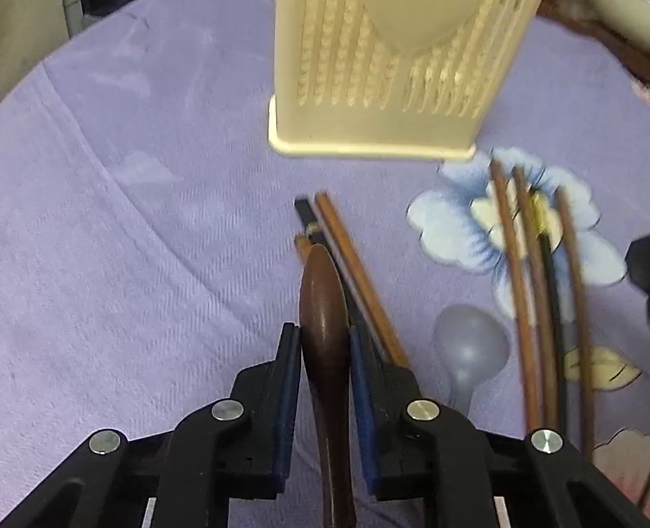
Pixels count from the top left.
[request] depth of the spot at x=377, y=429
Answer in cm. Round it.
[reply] 8 cm
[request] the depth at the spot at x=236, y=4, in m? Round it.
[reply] 0.35 m
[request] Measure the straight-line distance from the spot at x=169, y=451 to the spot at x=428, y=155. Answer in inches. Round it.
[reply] 9 in
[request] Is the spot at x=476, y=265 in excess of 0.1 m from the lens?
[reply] yes
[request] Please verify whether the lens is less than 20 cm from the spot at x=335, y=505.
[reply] yes
